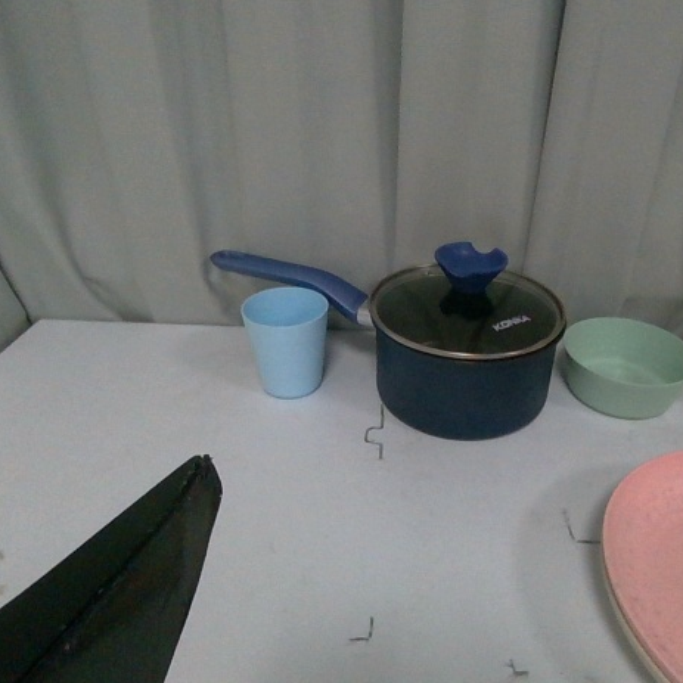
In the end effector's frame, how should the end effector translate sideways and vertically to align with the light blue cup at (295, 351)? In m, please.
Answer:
Left 0.092 meters, down 0.200 meters.
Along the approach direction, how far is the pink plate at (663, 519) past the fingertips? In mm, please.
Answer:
217 millimeters.
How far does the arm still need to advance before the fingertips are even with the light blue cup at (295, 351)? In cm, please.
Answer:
36.5 centimeters.
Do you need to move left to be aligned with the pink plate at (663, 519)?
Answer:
Nope.
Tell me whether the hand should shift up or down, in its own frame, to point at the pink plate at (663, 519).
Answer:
Down.
